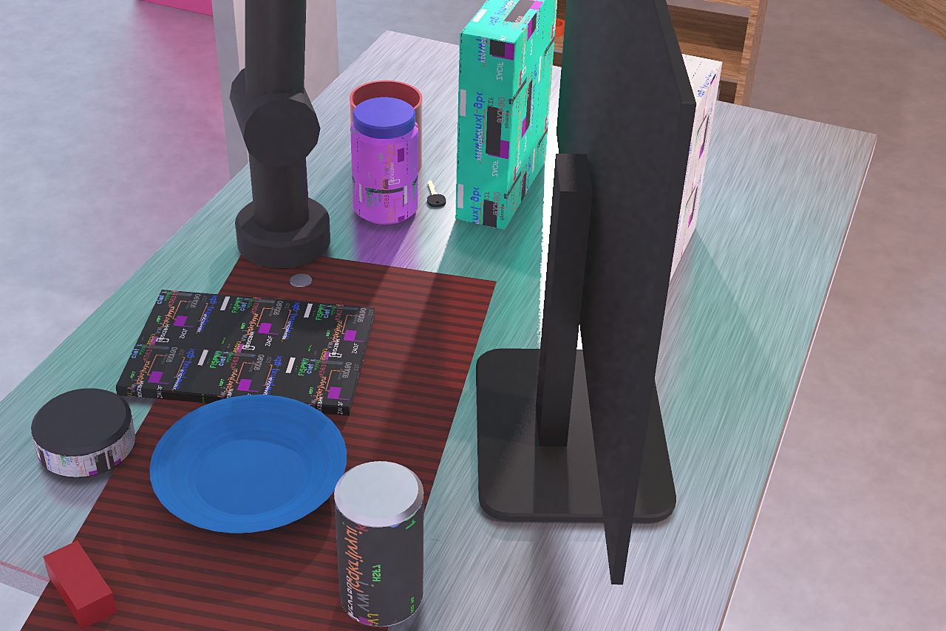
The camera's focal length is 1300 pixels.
Is the spot at x=877, y=399 nearer the camera than the jar seen at x=384, y=160 is?
=> no
How far does the camera sit from the box seen at x=502, y=107, in centimeters?
=> 134.8
Distance of the plate seen at x=247, y=463 relative to the box seen at x=502, y=107, in centimeters?
=> 46.3
Give me the range from the camera to the plate seen at x=247, y=463. Give it in centimeters.
=> 114.1
Between the jar seen at x=384, y=160 and the can seen at x=380, y=542, what's the distance, in centimeters?
=> 54.9
What's the depth of the can seen at x=380, y=542 in this frame, in centimeters?
=> 94.7
